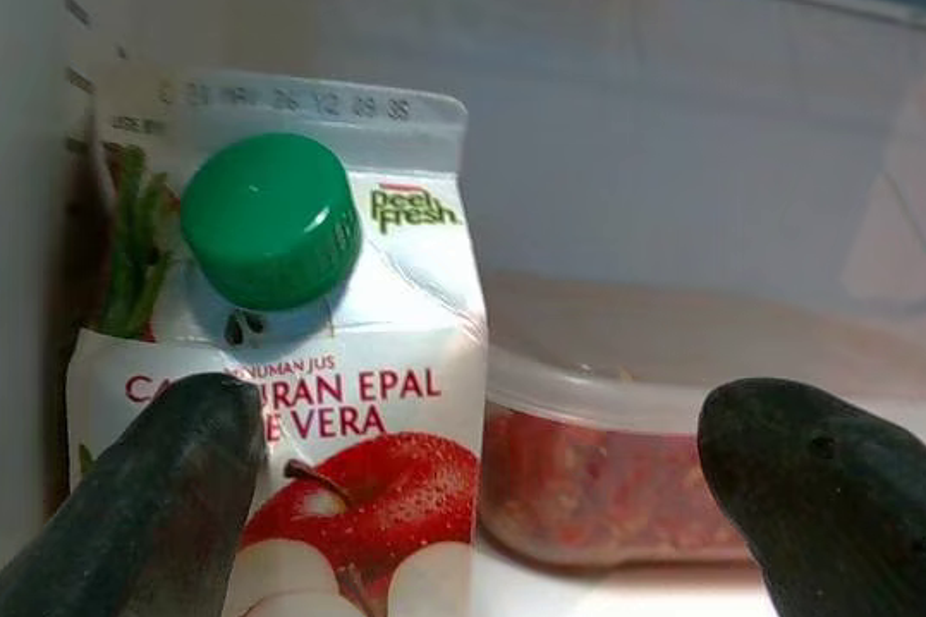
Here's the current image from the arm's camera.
### Ignore everything else; how wide is the green cap (centimeters)?
2.3 centimeters

